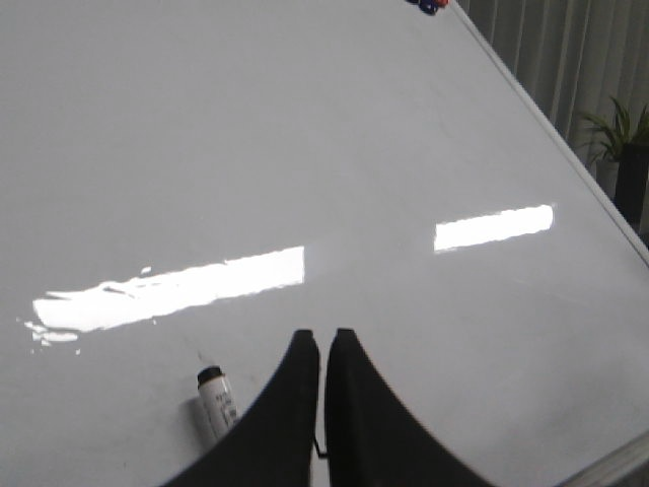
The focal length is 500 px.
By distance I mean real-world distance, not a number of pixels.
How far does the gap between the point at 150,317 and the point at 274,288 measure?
3.27 inches

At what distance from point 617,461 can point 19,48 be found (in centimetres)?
53.8

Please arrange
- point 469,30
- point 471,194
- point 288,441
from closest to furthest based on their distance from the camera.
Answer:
point 288,441
point 471,194
point 469,30

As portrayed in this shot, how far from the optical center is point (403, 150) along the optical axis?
1.606 ft

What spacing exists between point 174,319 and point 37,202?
111 millimetres

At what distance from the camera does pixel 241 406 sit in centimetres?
29.2

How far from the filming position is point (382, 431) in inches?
2.92

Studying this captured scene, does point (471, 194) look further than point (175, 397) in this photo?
Yes

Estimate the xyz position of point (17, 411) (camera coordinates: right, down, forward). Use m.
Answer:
(-0.150, 0.092, 0.247)

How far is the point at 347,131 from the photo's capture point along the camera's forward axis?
46.9cm

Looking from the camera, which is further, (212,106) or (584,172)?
(584,172)

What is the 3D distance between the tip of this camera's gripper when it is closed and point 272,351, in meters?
0.210

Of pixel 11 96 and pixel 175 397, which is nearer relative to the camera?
pixel 175 397

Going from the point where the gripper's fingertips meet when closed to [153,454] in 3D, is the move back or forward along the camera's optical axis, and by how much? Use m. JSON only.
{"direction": "forward", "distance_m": 0.145}

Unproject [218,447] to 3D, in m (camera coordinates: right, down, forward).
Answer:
(-0.015, 0.031, 0.070)

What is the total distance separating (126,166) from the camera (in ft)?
1.141

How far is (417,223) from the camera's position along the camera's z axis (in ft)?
1.446

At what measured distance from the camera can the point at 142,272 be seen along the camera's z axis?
1.023 ft

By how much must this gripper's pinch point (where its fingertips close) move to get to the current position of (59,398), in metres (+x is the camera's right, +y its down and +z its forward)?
(-0.135, 0.056, 0.141)

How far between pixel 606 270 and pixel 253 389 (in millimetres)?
410

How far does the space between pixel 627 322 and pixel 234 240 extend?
1.294 ft

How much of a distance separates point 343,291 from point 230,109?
181mm

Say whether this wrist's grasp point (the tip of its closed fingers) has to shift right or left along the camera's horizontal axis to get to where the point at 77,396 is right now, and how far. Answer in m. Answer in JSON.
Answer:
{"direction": "left", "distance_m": 0.128}

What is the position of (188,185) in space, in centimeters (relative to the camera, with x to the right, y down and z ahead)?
(-9.9, -2.8, 36.1)

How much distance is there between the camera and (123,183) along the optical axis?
34.0 cm

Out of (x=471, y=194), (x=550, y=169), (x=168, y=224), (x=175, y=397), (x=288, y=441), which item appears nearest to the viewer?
(x=288, y=441)

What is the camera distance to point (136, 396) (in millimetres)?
272
